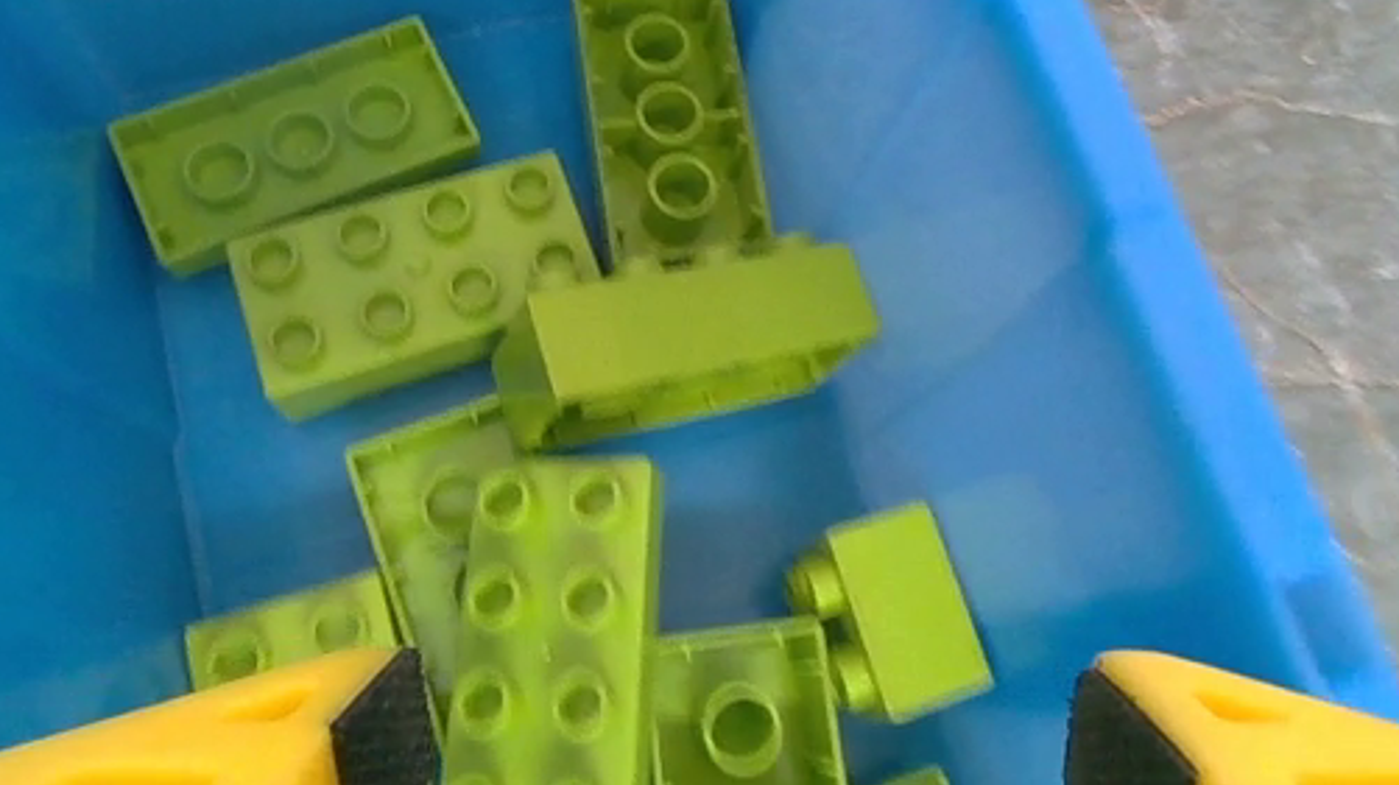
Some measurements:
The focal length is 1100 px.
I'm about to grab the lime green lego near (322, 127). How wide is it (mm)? 30 millimeters.
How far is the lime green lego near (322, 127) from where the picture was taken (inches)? 9 inches.
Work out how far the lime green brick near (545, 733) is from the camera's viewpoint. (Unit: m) 0.17 meters.
